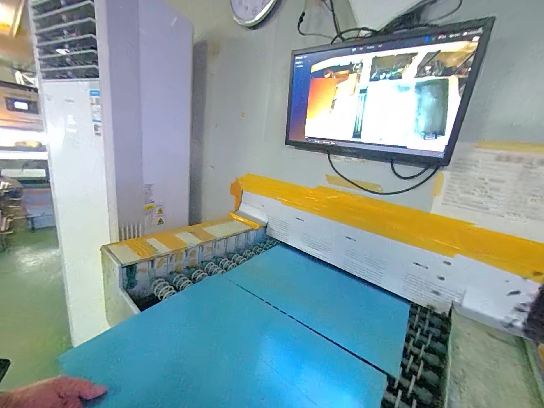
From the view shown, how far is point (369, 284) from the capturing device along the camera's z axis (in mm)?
754

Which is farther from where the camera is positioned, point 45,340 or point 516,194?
point 45,340

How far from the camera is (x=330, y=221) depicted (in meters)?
0.835

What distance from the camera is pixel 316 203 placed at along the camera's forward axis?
0.858 metres

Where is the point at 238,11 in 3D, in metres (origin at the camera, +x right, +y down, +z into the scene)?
(-0.154, -0.896, 1.064)

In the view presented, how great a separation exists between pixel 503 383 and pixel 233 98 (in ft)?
4.522

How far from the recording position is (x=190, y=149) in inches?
51.86

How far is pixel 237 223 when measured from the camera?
98.7cm

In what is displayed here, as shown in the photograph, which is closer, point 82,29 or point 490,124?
point 490,124

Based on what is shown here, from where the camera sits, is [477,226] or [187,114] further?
[187,114]

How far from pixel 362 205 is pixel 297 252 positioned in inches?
12.26

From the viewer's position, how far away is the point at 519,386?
1.334ft

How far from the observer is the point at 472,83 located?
514 mm

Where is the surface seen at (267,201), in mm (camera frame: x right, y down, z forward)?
(-21, -11, 1017)

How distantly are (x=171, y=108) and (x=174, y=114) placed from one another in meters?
0.048

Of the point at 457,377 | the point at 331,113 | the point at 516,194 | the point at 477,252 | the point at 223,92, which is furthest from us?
the point at 223,92

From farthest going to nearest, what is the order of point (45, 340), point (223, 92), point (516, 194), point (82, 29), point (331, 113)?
point (45, 340) → point (223, 92) → point (82, 29) → point (331, 113) → point (516, 194)

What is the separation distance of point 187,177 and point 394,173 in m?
1.109

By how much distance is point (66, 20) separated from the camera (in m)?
0.882

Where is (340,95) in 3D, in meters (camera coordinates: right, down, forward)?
(0.213, -0.336, 0.708)

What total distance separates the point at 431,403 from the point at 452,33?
0.761m

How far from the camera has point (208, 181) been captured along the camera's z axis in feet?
4.373

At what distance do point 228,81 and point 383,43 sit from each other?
829 mm
